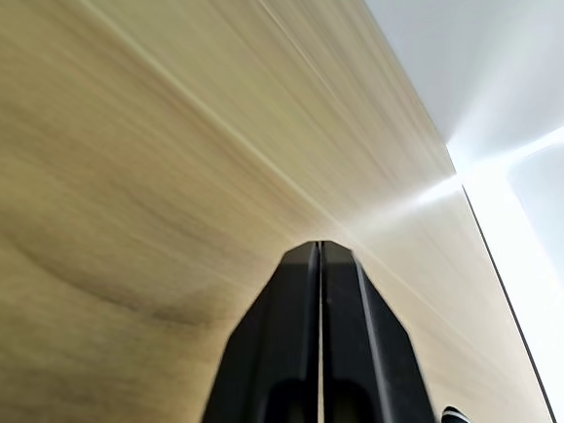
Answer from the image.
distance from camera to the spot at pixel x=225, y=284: 0.100 m
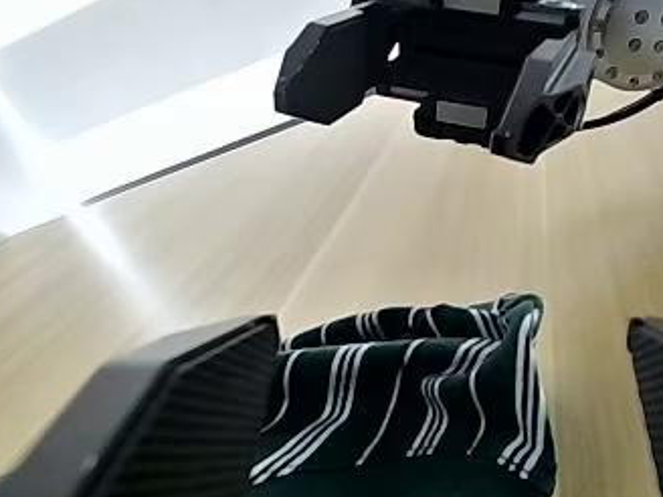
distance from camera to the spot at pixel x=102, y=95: 0.984 m
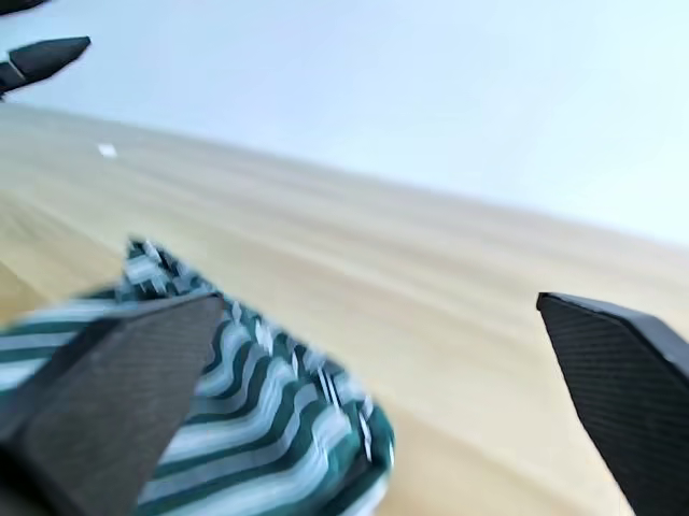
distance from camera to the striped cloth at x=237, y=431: 0.173 m
